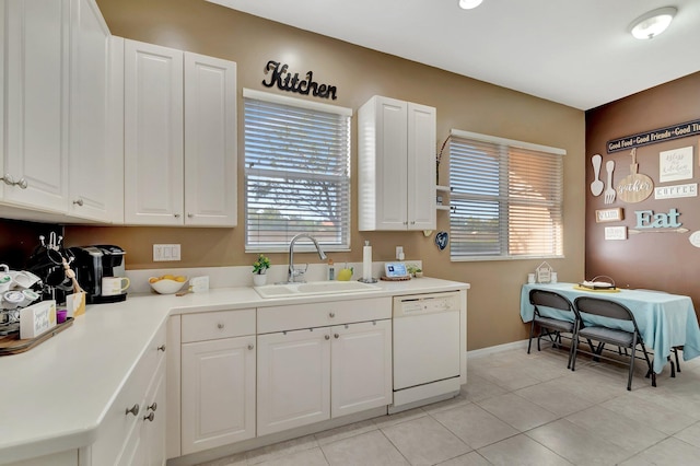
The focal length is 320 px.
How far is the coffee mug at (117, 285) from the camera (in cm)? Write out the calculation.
Edges: (101, 285), (129, 285)
Actual size ≈ 16.3 cm
Apparent size = 129 − 101 = 28 px
Distance = focal length × actual size ÷ apparent size = 320 × 16.3 ÷ 28 = 186.3 cm
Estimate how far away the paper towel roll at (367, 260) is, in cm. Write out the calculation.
Edges: (367, 244), (367, 282)
Actual size ≈ 33.0 cm
Apparent size = 282 − 244 = 38 px
Distance = focal length × actual size ÷ apparent size = 320 × 33.0 ÷ 38 = 277.9 cm
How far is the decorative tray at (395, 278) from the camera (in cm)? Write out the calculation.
Edges: (379, 279), (411, 277)
Actual size ≈ 28.5 cm
Apparent size = √((411 − 379)² + (279 − 277)²) = 32 px
Distance = focal length × actual size ÷ apparent size = 320 × 28.5 ÷ 32 = 285.0 cm
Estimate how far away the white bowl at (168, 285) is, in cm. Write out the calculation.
Edges: (150, 284), (186, 284)
Actual size ≈ 23.2 cm
Apparent size = 186 − 150 = 36 px
Distance = focal length × actual size ÷ apparent size = 320 × 23.2 ÷ 36 = 206.2 cm
